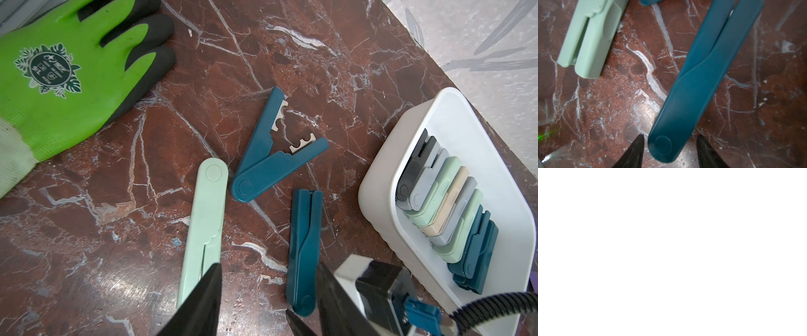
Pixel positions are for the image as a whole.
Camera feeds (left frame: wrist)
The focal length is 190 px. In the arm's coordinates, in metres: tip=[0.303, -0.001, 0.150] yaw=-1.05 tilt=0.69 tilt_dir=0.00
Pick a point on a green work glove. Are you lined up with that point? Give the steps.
Green work glove: at (66, 75)
Going straight down, the gripper lands at: (223, 226)
Gap right in the image: about -0.143 m
Gap up in the image: about 0.134 m
Image right, in the arm's axes = (cos(yaw), sin(yaw)) = (cos(-1.05), sin(-1.05)) = (0.498, -0.867)
Image up, in the arm's axes = (-sin(yaw), cos(yaw)) = (0.867, 0.498)
Move = gap right * image right + gap up * image up = -0.143 * (0.498, -0.867) + 0.134 * (0.867, 0.498) = (0.045, 0.191) m
Target = tip + move = (0.303, -0.001) + (0.045, 0.191) = (0.348, 0.190) m
Distance to move = sqrt(0.045^2 + 0.191^2) = 0.196 m
Lined up (within 0.02 m)? 0.196 >= 0.02, so no
